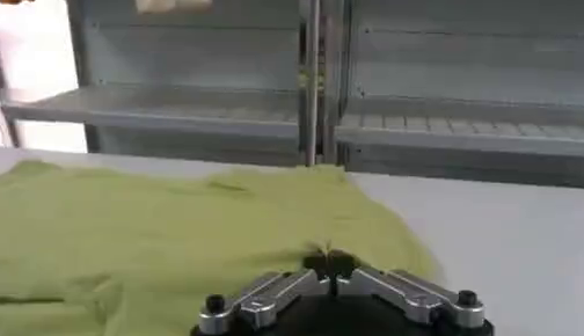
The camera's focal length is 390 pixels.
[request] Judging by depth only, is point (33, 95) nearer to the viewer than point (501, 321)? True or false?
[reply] false
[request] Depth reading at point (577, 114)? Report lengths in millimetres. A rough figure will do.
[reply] 1112mm or so.
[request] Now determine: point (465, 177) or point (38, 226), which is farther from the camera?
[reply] Point (465, 177) is deeper.
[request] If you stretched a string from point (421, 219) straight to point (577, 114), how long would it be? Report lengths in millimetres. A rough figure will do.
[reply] My estimate is 1046mm.
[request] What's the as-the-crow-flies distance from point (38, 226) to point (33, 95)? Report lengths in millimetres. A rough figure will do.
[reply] My estimate is 1851mm.
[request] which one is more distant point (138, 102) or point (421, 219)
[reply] Looks like point (138, 102).
